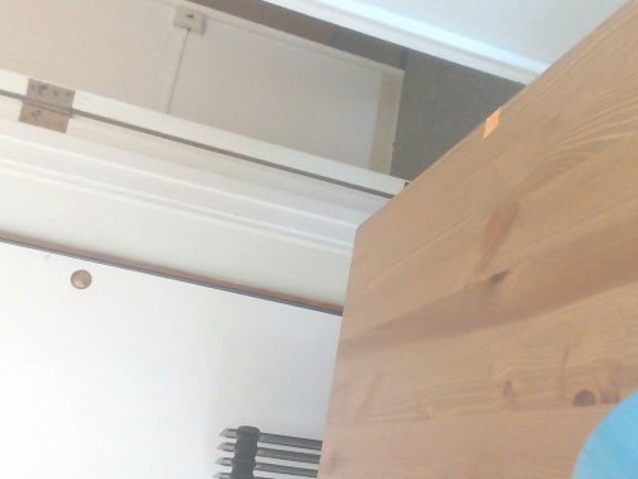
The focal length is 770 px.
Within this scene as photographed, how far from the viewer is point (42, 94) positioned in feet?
5.937

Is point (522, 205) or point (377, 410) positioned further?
point (377, 410)

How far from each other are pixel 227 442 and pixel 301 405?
0.361m

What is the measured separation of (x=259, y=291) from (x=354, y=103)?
1176 millimetres

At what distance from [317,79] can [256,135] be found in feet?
1.281

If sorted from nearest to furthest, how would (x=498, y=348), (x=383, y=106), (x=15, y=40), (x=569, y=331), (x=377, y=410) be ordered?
(x=569, y=331) → (x=498, y=348) → (x=377, y=410) → (x=15, y=40) → (x=383, y=106)

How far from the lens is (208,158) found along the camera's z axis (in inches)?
74.04

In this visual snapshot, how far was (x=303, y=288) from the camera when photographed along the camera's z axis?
8.395 ft

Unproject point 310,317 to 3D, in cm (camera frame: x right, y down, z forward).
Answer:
(-3.0, 25.7, 251.7)

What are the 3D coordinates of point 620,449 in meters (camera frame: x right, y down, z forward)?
(0.090, 0.063, 0.226)

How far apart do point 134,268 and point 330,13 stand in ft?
5.197

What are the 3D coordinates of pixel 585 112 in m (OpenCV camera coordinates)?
(0.154, -0.073, 0.446)

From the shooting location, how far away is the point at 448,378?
21.14 inches

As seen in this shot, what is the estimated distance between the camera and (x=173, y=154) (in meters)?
1.859

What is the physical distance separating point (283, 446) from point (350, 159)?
4.727ft

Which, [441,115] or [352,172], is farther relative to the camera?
[441,115]

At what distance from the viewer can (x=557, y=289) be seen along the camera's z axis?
0.429 meters

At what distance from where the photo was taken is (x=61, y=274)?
2.339 meters

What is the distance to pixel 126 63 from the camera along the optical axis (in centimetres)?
309.0

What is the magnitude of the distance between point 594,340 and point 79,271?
2150mm

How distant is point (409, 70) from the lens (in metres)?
3.293

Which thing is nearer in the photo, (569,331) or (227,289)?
(569,331)

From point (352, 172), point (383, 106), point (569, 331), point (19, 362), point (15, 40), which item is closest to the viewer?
point (569, 331)
